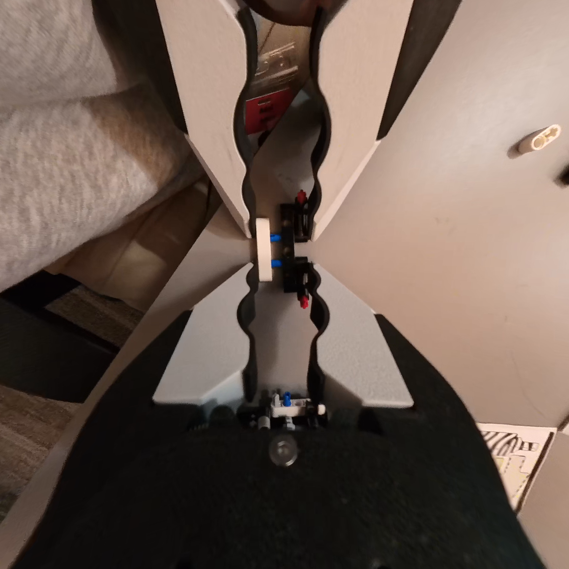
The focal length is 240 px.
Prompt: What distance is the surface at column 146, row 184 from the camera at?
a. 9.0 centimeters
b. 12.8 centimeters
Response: b

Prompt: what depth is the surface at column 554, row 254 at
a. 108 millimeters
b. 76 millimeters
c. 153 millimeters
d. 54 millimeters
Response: c

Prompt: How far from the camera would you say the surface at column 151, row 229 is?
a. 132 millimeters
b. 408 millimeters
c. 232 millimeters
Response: c

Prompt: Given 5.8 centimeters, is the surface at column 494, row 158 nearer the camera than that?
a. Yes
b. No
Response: b

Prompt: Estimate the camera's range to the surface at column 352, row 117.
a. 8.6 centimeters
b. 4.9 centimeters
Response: a

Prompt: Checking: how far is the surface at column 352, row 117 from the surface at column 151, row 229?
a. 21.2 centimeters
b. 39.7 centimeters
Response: a

